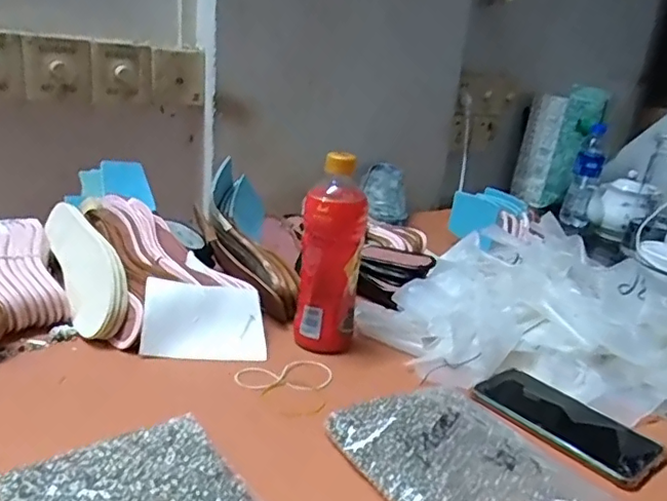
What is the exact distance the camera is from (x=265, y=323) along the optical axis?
647 mm

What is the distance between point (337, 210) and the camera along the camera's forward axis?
0.561m

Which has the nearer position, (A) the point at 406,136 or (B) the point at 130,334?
(B) the point at 130,334

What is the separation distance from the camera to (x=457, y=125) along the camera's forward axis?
3.912 feet

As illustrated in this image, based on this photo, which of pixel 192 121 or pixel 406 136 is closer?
pixel 192 121

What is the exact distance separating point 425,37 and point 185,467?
0.963 m

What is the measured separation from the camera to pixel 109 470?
39.7 centimetres

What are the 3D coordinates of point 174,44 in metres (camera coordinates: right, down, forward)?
(-0.244, -0.317, 0.894)

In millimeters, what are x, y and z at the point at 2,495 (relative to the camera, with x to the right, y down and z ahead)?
(-216, 160, 378)

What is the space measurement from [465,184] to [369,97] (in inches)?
11.35

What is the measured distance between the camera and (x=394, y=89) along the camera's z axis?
1202 mm

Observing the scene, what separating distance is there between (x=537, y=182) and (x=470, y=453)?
1.006 metres

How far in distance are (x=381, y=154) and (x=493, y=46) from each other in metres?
0.344

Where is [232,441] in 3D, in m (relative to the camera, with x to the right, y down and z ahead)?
(-0.084, 0.160, 0.484)

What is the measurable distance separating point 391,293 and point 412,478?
0.319m

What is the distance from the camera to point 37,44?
752 mm

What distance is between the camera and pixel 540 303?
652 millimetres

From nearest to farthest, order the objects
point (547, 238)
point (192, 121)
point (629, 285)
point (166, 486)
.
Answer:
point (166, 486) → point (629, 285) → point (547, 238) → point (192, 121)

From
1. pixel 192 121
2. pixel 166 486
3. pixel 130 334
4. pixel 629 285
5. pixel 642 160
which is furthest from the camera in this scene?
pixel 642 160

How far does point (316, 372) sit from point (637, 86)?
1479mm

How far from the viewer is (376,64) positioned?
1.187m

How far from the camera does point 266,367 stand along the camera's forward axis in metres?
0.578

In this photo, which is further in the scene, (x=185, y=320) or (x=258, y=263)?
(x=258, y=263)
